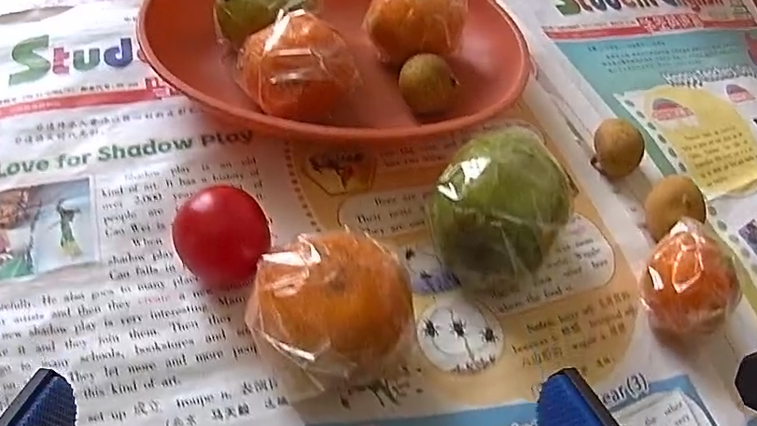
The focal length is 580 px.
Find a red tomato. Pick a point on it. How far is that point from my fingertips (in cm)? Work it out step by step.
Where the fingertips would meet: pixel (302, 374), depth ≈ 13.1 cm
Red tomato: pixel (222, 234), depth ≈ 15.9 cm
Forward = object depth − fingertip depth = 15.9 − 13.1 = 2.8 cm
Right of the fingertips ≈ -2.2 cm
Down from the fingertips ≈ -3.2 cm
Total distance = √(forward² + right² + down²) = √(2.8² + (-2.2)² + (-3.2)²) = 4.8 cm
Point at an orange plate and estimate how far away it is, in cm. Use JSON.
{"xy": [187, 53], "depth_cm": 21.6}
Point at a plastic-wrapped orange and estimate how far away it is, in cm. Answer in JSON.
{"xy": [414, 15], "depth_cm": 21.0}
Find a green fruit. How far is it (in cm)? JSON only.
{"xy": [502, 201], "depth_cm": 15.5}
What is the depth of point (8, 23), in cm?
23.6
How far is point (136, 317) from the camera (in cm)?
16.3
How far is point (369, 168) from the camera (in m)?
0.204
